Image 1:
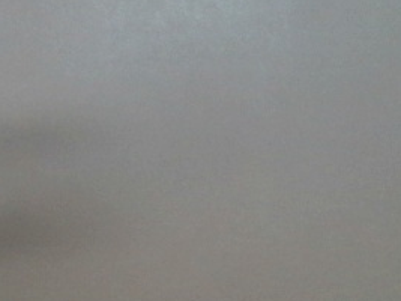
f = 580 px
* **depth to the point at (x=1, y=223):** 59 cm.
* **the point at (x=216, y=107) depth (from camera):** 61 cm.
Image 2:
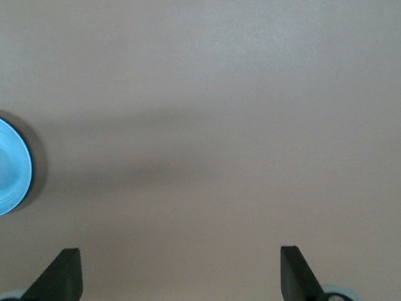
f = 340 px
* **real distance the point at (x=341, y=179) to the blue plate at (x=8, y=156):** 60 cm.
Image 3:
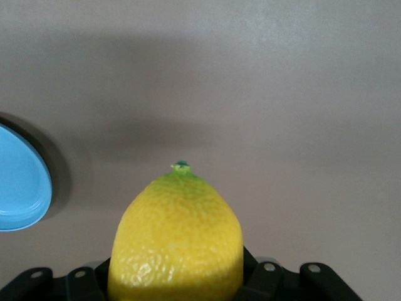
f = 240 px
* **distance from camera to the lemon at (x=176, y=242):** 9 cm.
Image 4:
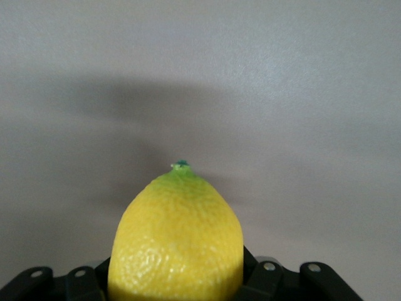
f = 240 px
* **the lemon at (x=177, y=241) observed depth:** 9 cm.
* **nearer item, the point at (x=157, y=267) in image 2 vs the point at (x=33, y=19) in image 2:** The point at (x=33, y=19) in image 2.
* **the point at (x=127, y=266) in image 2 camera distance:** 67 cm.
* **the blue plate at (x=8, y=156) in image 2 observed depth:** 60 cm.
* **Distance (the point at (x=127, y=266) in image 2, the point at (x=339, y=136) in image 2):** 47 cm.
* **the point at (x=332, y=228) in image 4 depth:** 25 cm.
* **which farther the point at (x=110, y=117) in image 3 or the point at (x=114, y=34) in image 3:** The point at (x=110, y=117) in image 3.
